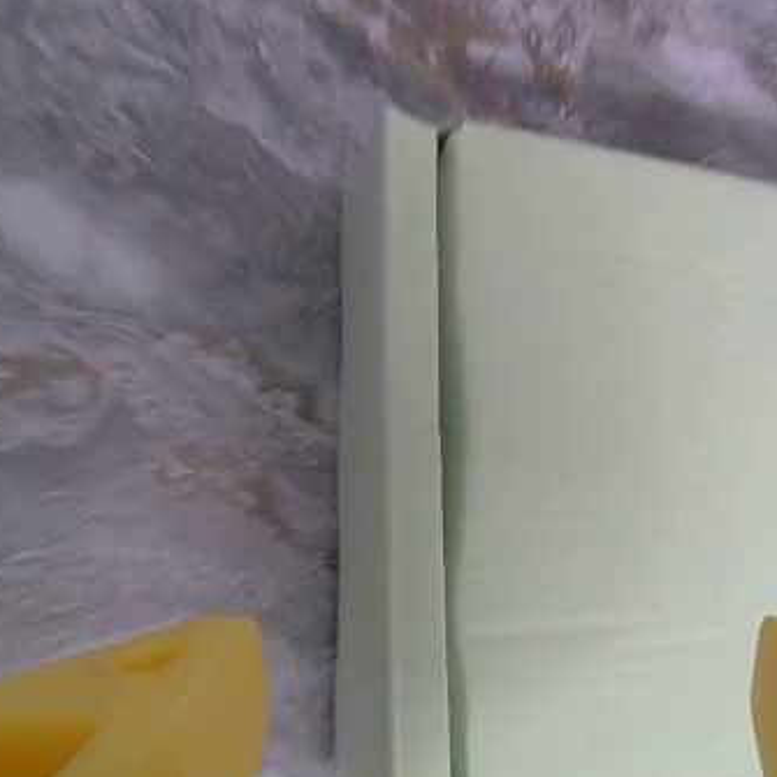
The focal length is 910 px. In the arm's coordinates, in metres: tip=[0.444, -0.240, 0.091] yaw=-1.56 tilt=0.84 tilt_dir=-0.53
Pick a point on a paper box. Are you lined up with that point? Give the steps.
Paper box: at (662, 404)
Spot straight below the gripper: (388, 643)
Offset right in the picture ≈ 0.045 m
Offset up in the picture ≈ 0.036 m
Picture right, in the arm's axes = (cos(yaw), sin(yaw)) = (cos(-1.56), sin(-1.56)) = (0.011, -1.000)
Picture up, in the arm's axes = (-sin(yaw), cos(yaw)) = (1.000, 0.011)
Move = offset right · picture right + offset up · picture up = 0.045 · (0.011, -1.000) + 0.036 · (1.000, 0.011) = (0.036, -0.045) m
Target = tip + move = (0.444, -0.240) + (0.036, -0.045) = (0.480, -0.285) m
Distance to move = √(0.036² + (-0.045)²) = 0.058 m
Lined up (within 0.02 m)? 0.058 ≥ 0.02, so no
